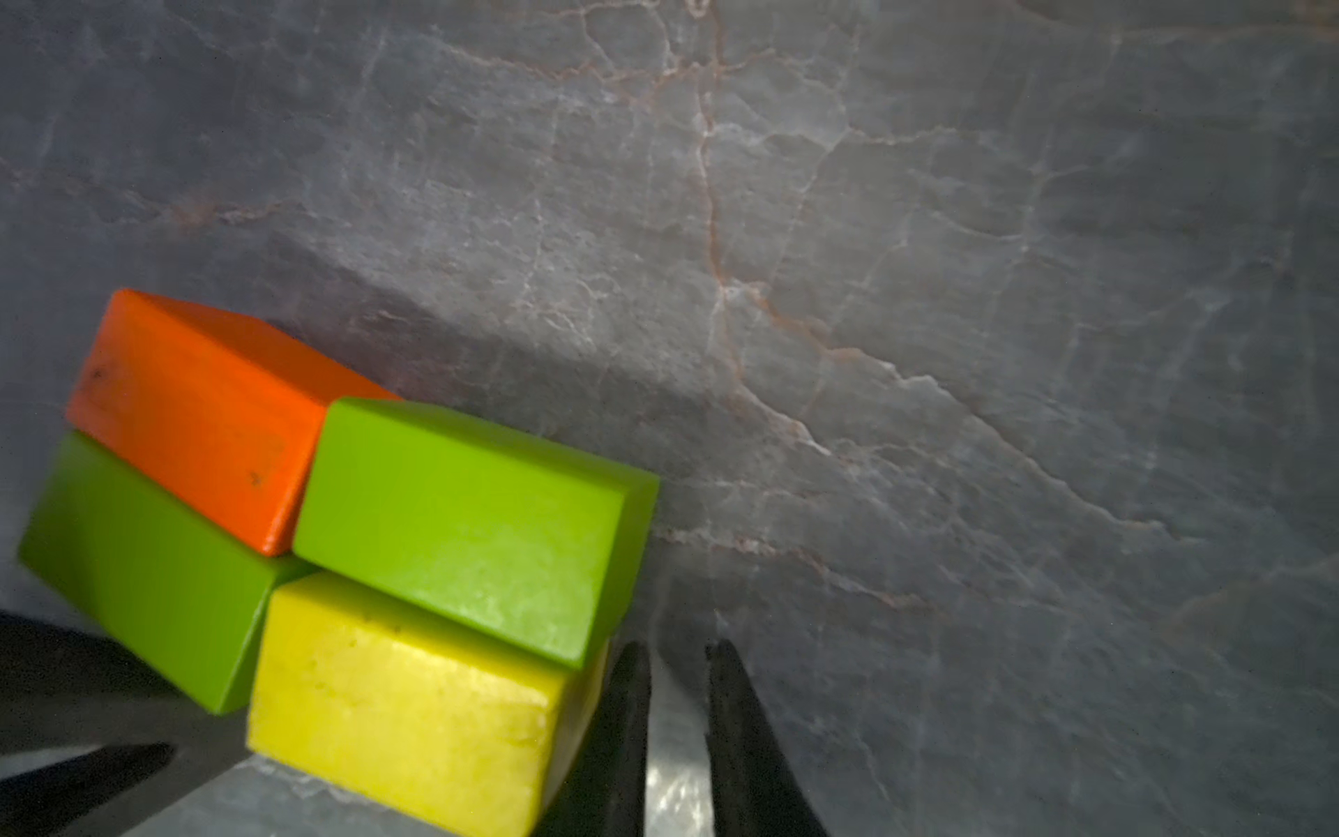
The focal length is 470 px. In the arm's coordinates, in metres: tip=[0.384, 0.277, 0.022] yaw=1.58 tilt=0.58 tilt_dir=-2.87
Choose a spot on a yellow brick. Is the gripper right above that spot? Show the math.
Yellow brick: pixel (397, 704)
Where the gripper would land: (681, 654)
Gap right in the picture ≈ -0.041 m
Gap up in the picture ≈ 0.004 m
Picture right, in the arm's axes = (cos(yaw), sin(yaw)) = (cos(1.58), sin(1.58)) = (-0.009, 1.000)
Picture up, in the arm's axes = (-sin(yaw), cos(yaw)) = (-1.000, -0.009)
Move = gap right * picture right + gap up * picture up = -0.041 * (-0.009, 1.000) + 0.004 * (-1.000, -0.009) = (-0.004, -0.041) m
Target = tip + move = (0.384, 0.277) + (-0.004, -0.041) = (0.380, 0.236) m
Distance to move = sqrt((-0.004)^2 + (-0.041)^2) = 0.041 m
Lined up (within 0.02 m)? 0.041 >= 0.02, so no
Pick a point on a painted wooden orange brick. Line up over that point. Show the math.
Painted wooden orange brick: pixel (202, 393)
Where the gripper would land: (681, 654)
Gap right in the picture ≈ -0.090 m
Gap up in the picture ≈ 0.052 m
Picture right, in the arm's axes = (cos(yaw), sin(yaw)) = (cos(1.58), sin(1.58)) = (-0.009, 1.000)
Picture up, in the arm's axes = (-sin(yaw), cos(yaw)) = (-1.000, -0.009)
Move = gap right * picture right + gap up * picture up = -0.090 * (-0.009, 1.000) + 0.052 * (-1.000, -0.009) = (-0.051, -0.090) m
Target = tip + move = (0.384, 0.277) + (-0.051, -0.090) = (0.333, 0.187) m
Distance to move = sqrt((-0.051)^2 + (-0.090)^2) = 0.103 m
Lined up to begin with (within 0.02 m)? 0.103 >= 0.02, so no
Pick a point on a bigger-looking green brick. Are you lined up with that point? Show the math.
Bigger-looking green brick: pixel (490, 524)
Where the gripper would land: (681, 654)
Gap right in the picture ≈ -0.027 m
Gap up in the picture ≈ 0.031 m
Picture right, in the arm's axes = (cos(yaw), sin(yaw)) = (cos(1.58), sin(1.58)) = (-0.009, 1.000)
Picture up, in the arm's axes = (-sin(yaw), cos(yaw)) = (-1.000, -0.009)
Move = gap right * picture right + gap up * picture up = -0.027 * (-0.009, 1.000) + 0.031 * (-1.000, -0.009) = (-0.031, -0.027) m
Target = tip + move = (0.384, 0.277) + (-0.031, -0.027) = (0.353, 0.250) m
Distance to move = sqrt((-0.031)^2 + (-0.027)^2) = 0.041 m
Lined up (within 0.02 m)? 0.041 >= 0.02, so no
